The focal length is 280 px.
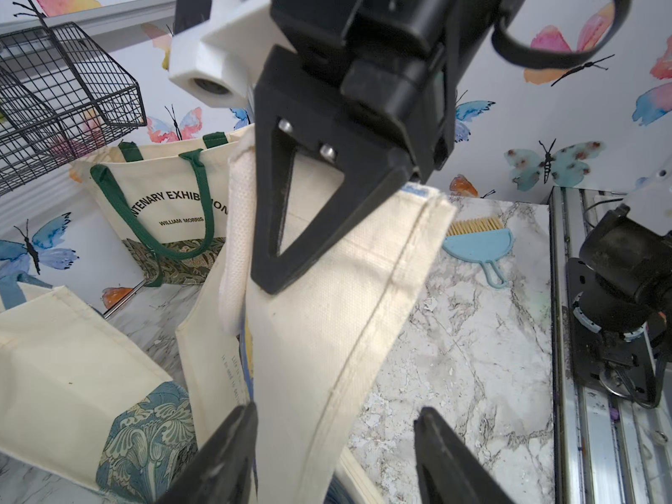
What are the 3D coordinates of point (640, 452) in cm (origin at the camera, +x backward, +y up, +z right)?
(-28.1, -18.6, 30.2)

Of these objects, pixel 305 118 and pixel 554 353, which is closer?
pixel 305 118

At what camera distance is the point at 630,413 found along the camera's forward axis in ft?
1.002

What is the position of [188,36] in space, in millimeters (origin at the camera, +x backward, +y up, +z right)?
(-124, 88, -65)

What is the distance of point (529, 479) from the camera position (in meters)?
0.281

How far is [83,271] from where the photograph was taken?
1.714 feet

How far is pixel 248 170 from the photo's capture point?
0.122 meters

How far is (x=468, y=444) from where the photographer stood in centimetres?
30.5

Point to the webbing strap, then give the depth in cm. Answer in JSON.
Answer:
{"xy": [235, 236], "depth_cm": 13.0}

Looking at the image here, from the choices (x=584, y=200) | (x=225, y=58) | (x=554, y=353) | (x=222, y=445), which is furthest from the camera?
(x=584, y=200)

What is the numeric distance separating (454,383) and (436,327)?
0.076m

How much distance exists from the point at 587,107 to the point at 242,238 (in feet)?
2.093

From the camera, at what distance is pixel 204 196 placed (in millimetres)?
398

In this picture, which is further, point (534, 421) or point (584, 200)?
point (584, 200)

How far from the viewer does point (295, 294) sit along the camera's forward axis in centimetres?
11.8

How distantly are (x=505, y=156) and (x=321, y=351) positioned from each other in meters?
0.638

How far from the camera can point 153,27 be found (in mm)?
539

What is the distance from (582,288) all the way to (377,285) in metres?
0.454
